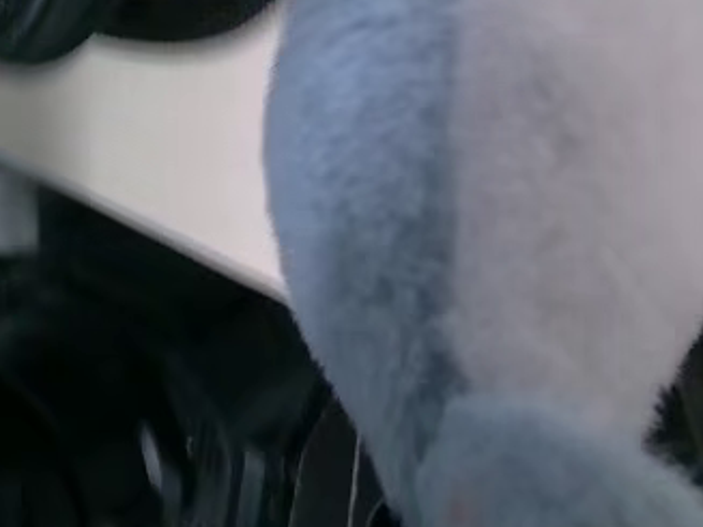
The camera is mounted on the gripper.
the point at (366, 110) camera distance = 2 inches
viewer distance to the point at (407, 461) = 2 inches
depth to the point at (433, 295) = 2 inches
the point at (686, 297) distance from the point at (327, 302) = 1 inch
